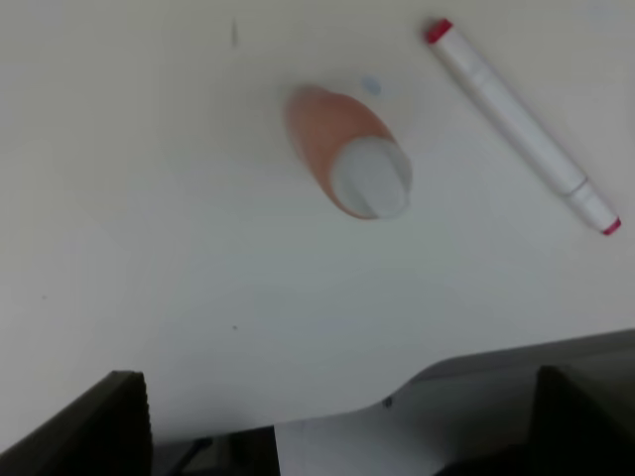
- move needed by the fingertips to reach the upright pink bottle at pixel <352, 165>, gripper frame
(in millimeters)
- 10 millimeters right, 4 millimeters up, 153 millimeters forward
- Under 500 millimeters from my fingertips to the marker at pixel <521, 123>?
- yep
